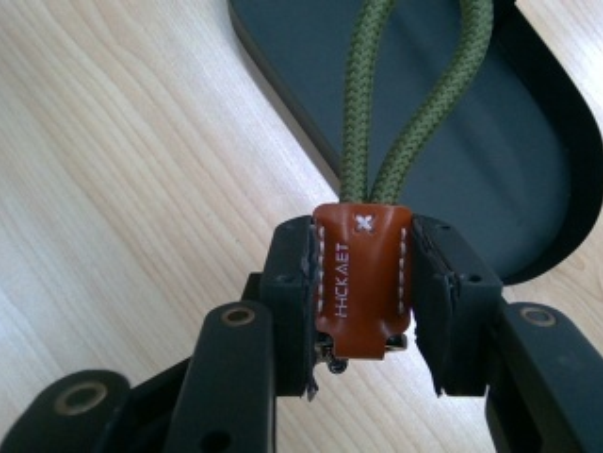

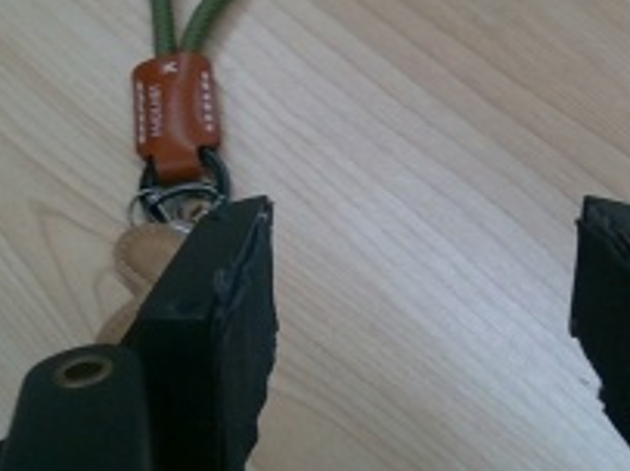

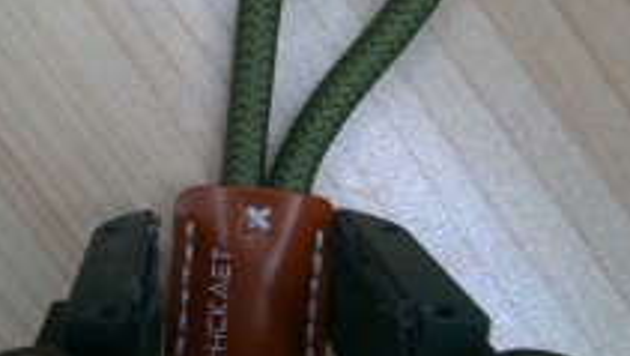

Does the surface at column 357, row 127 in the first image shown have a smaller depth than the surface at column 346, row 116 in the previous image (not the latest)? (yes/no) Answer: yes
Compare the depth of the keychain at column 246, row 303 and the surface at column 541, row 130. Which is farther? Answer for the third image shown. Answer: the surface at column 541, row 130
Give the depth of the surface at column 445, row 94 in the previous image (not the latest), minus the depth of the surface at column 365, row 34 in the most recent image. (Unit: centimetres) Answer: 10.7 centimeters
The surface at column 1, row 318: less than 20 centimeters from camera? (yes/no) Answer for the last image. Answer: yes
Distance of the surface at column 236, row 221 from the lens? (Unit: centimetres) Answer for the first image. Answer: 25.2 centimeters
